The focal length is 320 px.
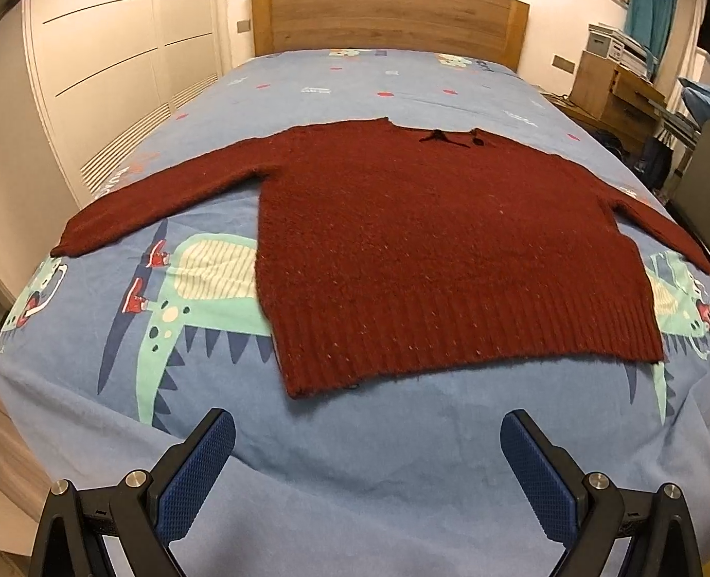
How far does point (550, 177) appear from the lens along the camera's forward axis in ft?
1.226

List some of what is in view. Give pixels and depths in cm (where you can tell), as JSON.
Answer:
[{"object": "bed", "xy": [363, 511], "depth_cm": 16.5}, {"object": "wooden headboard", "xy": [389, 18]}, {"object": "dark red knitted sweater", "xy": [441, 240], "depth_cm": 28.3}]

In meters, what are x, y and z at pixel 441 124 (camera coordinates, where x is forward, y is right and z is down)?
(0.554, 0.168, -0.331)

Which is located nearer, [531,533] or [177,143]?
[531,533]

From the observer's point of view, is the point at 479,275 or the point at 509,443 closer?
the point at 509,443

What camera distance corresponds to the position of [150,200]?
1.150 feet

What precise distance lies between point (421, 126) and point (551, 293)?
1.390ft

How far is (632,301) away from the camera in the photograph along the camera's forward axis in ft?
0.761

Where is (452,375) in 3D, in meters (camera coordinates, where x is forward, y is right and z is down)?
(0.215, 0.071, 0.062)

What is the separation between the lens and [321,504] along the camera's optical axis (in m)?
0.168

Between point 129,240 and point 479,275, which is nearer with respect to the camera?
point 479,275

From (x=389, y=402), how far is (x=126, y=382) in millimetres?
222

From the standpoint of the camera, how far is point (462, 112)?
633mm

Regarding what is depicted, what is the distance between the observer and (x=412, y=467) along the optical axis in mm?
184

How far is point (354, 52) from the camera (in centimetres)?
119.5

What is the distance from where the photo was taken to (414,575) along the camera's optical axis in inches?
5.09

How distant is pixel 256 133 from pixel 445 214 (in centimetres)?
38.0

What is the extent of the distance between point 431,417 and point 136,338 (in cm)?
25.9
